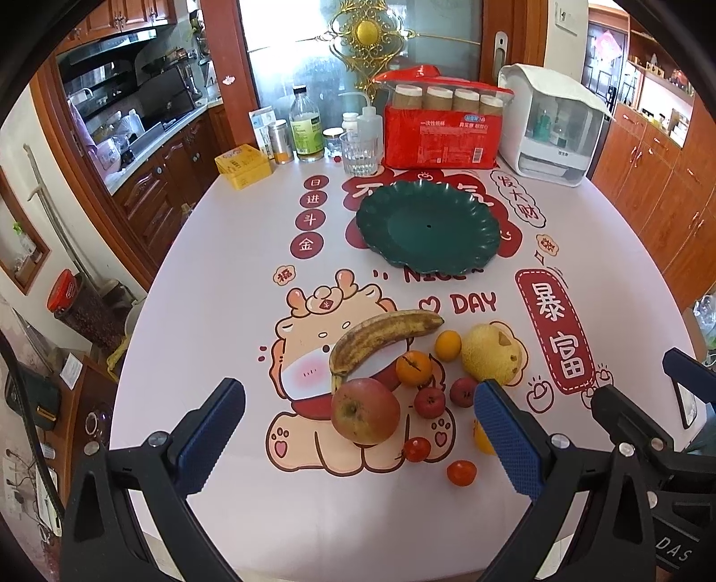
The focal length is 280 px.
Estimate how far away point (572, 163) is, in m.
0.463
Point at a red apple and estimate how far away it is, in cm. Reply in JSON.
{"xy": [364, 409], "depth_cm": 23.2}
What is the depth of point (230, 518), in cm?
21.4
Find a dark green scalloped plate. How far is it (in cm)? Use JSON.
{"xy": [426, 227], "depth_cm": 43.7}
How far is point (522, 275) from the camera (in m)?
0.379
